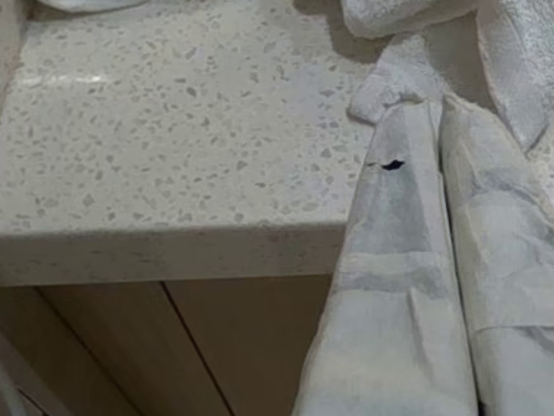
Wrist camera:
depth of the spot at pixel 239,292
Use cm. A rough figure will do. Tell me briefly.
From the viewpoint of this photo, the spot at pixel 239,292 is 40 centimetres away.

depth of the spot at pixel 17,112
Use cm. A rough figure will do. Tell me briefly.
From the viewpoint of this photo, the spot at pixel 17,112 is 33 centimetres away.

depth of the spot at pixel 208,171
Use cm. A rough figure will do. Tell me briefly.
From the viewpoint of this photo, the spot at pixel 208,171 is 31 centimetres away.

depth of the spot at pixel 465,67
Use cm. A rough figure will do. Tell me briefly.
From the viewpoint of this photo, the spot at pixel 465,67 is 30 centimetres away.

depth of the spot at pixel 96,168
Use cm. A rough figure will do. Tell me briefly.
From the viewpoint of this photo, the spot at pixel 96,168 is 31 centimetres away.

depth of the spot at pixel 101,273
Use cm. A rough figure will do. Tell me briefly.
From the viewpoint of this photo, the spot at pixel 101,273 is 33 centimetres away.

